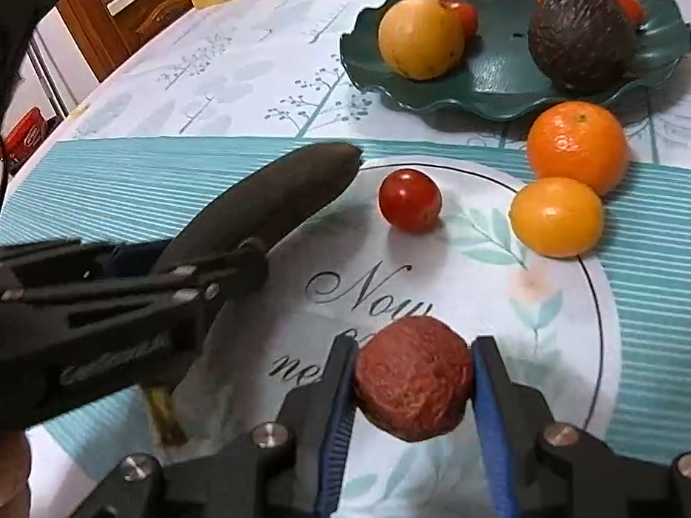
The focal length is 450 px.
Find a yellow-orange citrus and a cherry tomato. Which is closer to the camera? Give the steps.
Yellow-orange citrus: at (556, 216), depth ≈ 16.1 cm
Cherry tomato: at (408, 201), depth ≈ 19.0 cm
Depths: 16.1 < 19.0
Closer: yellow-orange citrus
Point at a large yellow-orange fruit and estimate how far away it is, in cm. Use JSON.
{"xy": [422, 38], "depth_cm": 25.1}
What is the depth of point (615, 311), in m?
0.156
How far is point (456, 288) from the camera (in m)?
0.179
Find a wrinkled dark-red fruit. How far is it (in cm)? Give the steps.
Pixel: (414, 379)
Opposite edges: (354, 378), (473, 378)
Apparent span = 473 - 354 = 119 px
True span ≈ 2.9 cm
Depth = focal length * true span / apparent span = 450 * 2.9 / 119 = 11.0 cm
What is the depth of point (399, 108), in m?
0.271
